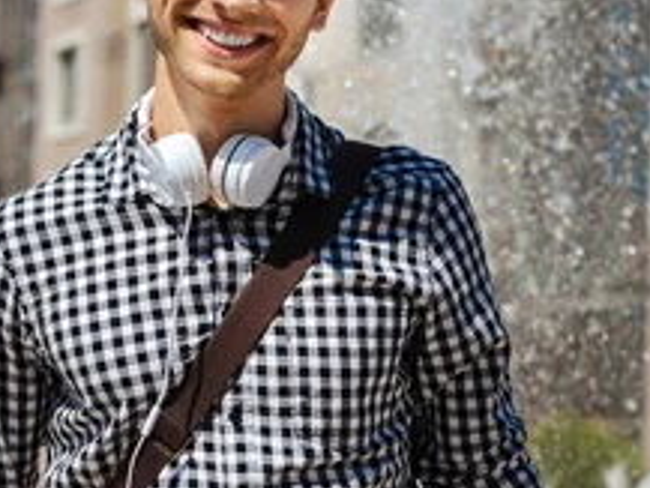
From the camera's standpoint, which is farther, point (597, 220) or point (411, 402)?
point (597, 220)

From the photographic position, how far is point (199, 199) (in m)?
1.87

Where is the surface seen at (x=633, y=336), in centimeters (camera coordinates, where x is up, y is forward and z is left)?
(-69, 1622, -227)

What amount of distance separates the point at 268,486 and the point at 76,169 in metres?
0.35

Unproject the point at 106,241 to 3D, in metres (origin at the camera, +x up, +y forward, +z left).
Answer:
(0.00, 1.90, 0.19)

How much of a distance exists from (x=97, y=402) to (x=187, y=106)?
10.7 inches

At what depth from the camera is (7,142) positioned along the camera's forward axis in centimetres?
3652

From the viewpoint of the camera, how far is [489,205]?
528 inches

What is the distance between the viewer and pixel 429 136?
40.5 ft

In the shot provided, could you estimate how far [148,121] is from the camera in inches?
76.6

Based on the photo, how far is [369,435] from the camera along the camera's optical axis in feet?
6.12

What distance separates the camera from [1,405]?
76.4 inches

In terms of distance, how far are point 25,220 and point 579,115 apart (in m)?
12.1

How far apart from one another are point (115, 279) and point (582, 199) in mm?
12771

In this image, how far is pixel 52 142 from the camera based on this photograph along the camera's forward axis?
34.3 meters

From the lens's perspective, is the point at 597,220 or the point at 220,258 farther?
the point at 597,220

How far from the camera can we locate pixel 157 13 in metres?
1.94

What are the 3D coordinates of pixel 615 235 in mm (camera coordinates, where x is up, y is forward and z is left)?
(55, 14148, -1858)

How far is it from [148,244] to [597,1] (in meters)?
12.7

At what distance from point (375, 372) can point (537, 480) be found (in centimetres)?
21
